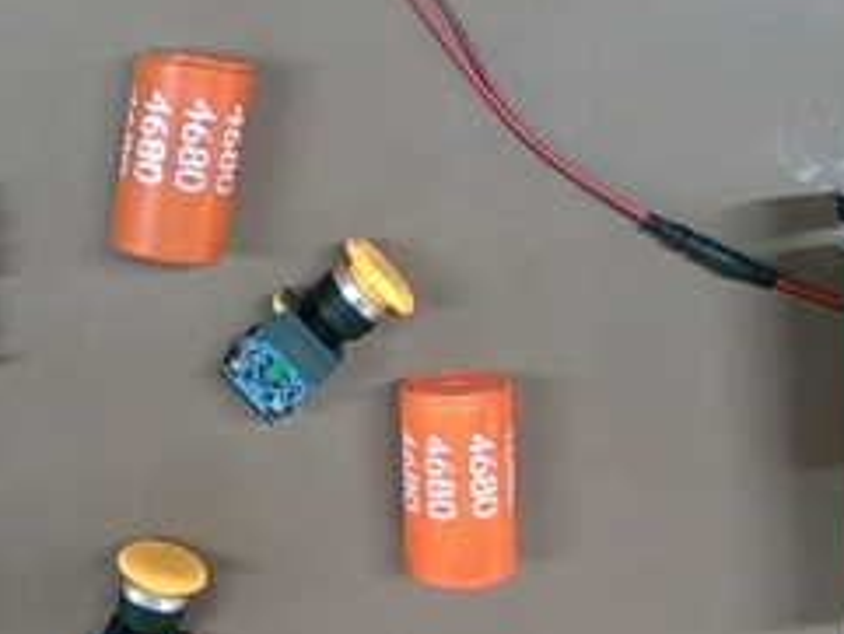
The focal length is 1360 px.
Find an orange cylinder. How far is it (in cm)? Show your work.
Pixel: (183, 103)
Endpoints: (165, 262), (195, 54)
Span in pixels = sqrt((195 - 165)^2 + (262 - 54)^2) = 210 px
True span ≈ 8.2 cm
Distance = focal length * true span / span in pixels = 1360 * 8.2 / 210 = 53.1 cm
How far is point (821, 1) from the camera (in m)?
0.539
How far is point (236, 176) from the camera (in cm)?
56.3
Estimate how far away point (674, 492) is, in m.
0.586
